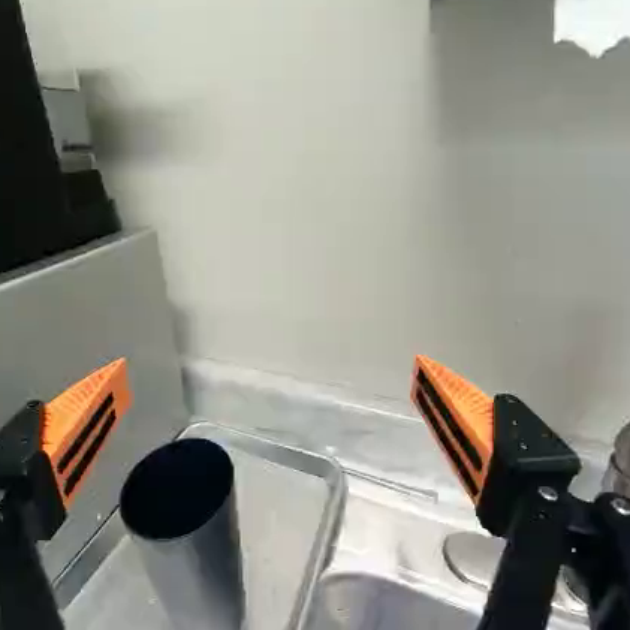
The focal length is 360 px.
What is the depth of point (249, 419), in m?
0.532
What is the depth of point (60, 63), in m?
0.358
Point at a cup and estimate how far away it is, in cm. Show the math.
Pixel: (201, 557)
Edges: (133, 541), (239, 531)
Size in the image = √((239 - 133)² + (541 - 531)²) = 106 px
Actual size ≈ 8.0 cm
Depth = focal length × actual size / size in the image = 360 × 8.0 / 106 = 27.2 cm
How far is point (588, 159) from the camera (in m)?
0.301
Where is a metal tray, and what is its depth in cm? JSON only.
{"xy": [332, 512], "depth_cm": 40.7}
